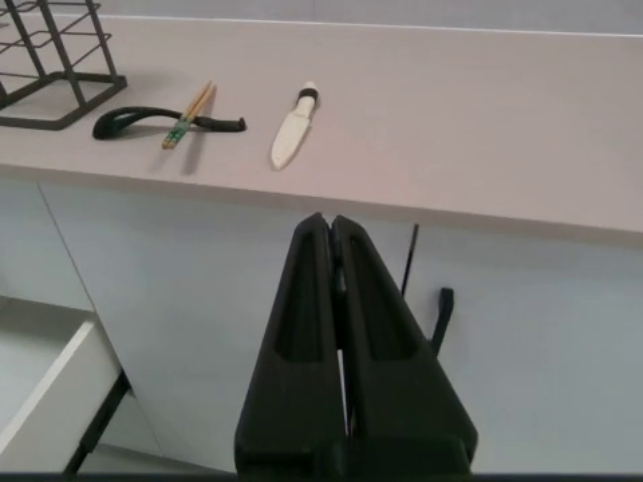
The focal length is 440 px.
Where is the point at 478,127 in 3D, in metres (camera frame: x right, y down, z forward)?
(0.177, -0.128, 0.504)

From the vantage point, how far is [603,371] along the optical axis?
51.1cm

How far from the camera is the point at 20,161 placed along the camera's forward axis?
42.3 centimetres

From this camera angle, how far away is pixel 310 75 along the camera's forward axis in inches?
24.97

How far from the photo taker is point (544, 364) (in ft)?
1.697

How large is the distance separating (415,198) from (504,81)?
1.170 feet

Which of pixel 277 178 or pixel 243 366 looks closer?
pixel 277 178

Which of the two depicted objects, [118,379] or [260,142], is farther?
[118,379]

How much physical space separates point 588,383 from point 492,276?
219mm

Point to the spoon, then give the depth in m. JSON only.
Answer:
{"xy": [109, 127], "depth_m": 0.458}

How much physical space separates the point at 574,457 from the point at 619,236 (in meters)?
0.433

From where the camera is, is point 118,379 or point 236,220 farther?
point 118,379

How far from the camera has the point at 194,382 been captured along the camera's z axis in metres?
0.659

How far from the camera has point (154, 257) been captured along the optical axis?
19.10 inches

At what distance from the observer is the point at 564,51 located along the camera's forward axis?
75.9cm

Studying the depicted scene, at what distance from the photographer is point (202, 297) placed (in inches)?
20.47

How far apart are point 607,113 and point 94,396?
0.795 metres

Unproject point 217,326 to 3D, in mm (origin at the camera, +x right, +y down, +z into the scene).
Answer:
(-134, 110, 555)
